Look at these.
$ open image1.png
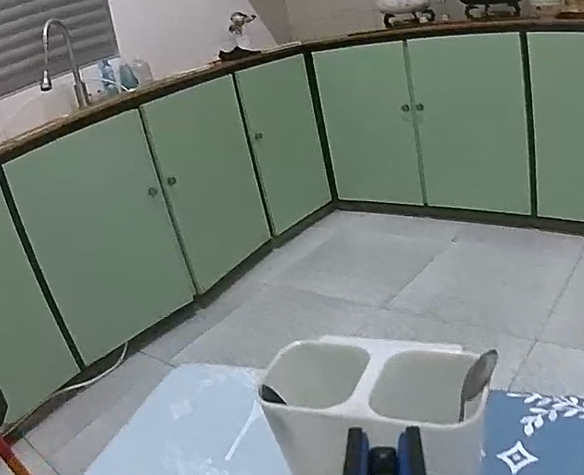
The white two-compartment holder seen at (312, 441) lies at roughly 0.33m from the camera.
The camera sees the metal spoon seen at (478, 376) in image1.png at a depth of 0.31m.
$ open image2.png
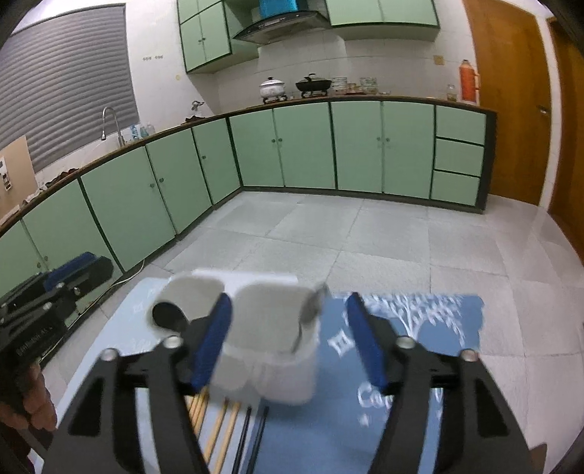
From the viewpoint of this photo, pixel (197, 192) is 1.67m away.
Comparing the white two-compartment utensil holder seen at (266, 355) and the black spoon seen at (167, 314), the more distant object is the black spoon.
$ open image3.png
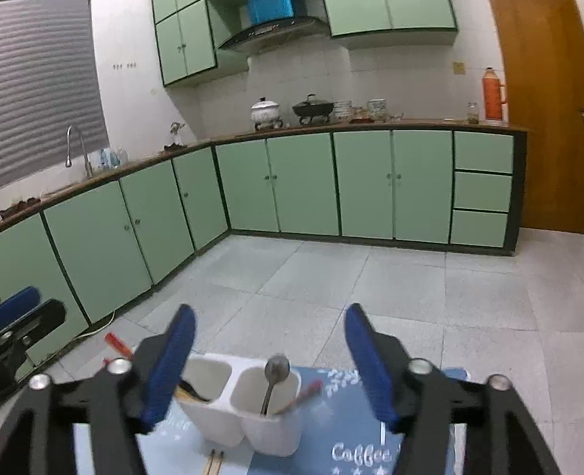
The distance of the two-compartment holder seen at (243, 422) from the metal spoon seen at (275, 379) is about 0.06m.
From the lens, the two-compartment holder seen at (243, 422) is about 0.27m away.
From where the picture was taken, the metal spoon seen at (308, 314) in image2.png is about 0.16m away.
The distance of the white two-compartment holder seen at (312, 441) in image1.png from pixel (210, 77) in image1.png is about 1.70m.
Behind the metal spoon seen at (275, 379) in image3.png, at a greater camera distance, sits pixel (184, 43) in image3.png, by 1.57m.
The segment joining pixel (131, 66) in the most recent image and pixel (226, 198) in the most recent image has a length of 1.42m.
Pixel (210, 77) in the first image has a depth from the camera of 1.84m.
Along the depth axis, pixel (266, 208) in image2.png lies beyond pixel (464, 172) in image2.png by 0.55m.
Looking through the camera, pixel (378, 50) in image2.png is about 1.39m away.
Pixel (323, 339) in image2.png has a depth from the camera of 0.26m.
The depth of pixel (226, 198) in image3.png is 2.26m.
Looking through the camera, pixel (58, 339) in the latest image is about 1.10m away.
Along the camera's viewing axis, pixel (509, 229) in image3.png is 1.40m out.
